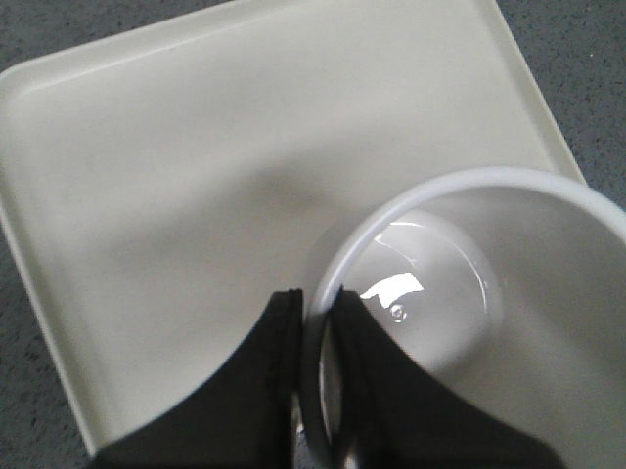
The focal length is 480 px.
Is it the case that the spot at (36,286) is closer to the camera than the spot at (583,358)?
no
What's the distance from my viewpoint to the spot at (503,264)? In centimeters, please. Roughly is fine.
Along the camera's viewing axis, the spot at (503,264) is 16 cm out.
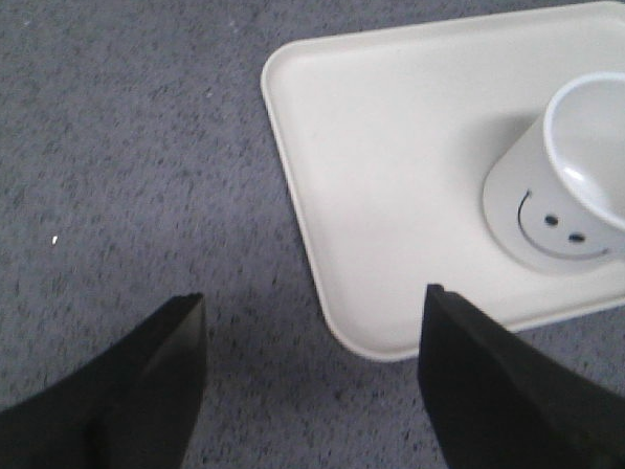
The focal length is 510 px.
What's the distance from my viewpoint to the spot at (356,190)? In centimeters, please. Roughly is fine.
Along the camera's viewing axis, the spot at (356,190) is 32 cm out.
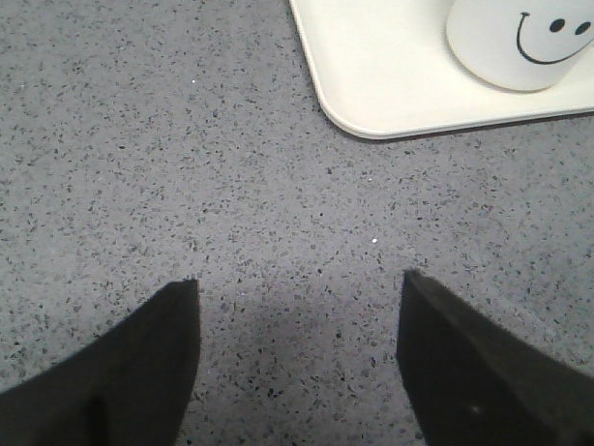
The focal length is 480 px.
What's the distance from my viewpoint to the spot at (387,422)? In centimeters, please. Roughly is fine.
Along the camera's viewing axis, the spot at (387,422) is 22 cm out.
